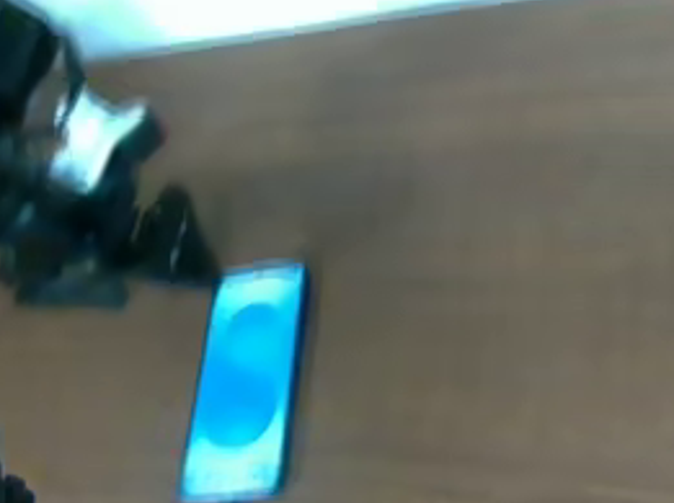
Before I go further, how long is the phone near (254, 326)? Tell me briefly.
The estimated length of the phone near (254, 326) is 16.4 centimetres.
please estimate depth for the phone near (254, 326)
Tell me briefly.
In this image, the depth of the phone near (254, 326) is roughly 58.4 centimetres.
